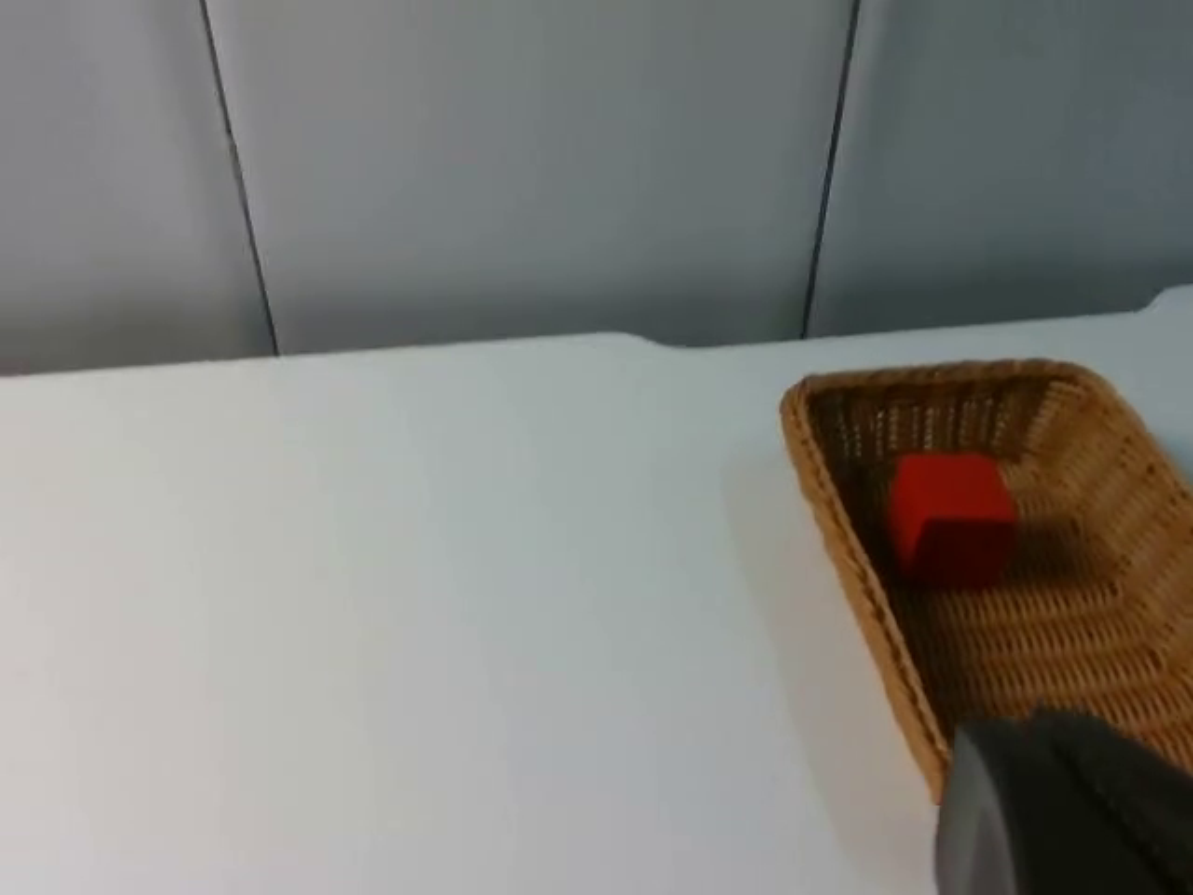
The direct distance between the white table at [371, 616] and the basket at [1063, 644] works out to 36.0 cm.
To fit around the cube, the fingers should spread 6.5 cm.
